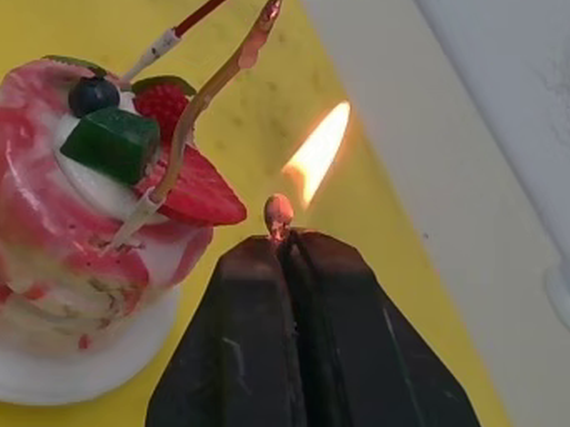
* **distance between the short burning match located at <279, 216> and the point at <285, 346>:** 42 mm.
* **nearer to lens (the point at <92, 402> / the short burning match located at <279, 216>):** The short burning match located at <279, 216>.
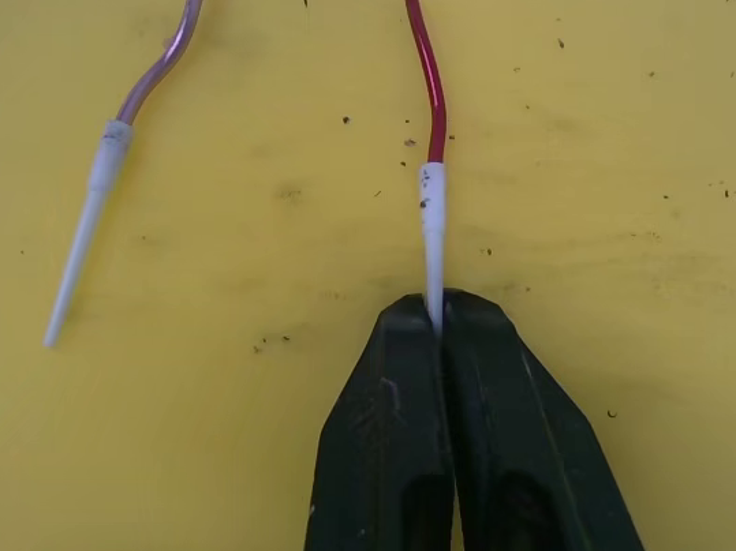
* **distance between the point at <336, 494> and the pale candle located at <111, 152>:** 85 mm.
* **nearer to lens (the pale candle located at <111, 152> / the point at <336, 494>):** The point at <336, 494>.
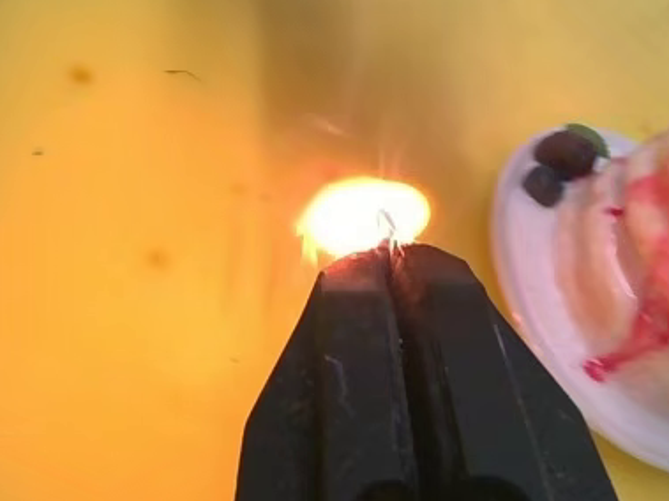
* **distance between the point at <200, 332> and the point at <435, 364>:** 111 mm.
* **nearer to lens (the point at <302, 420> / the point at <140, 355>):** The point at <302, 420>.
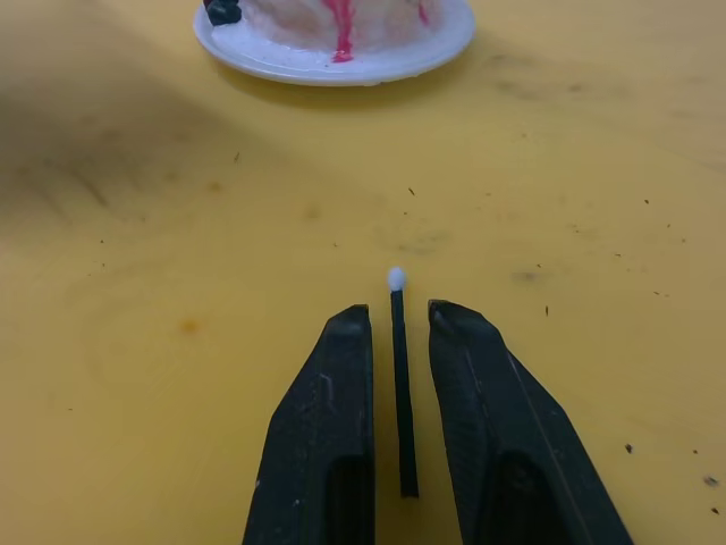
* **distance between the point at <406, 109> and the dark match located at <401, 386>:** 118 mm.
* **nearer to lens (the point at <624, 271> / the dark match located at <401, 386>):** The dark match located at <401, 386>.
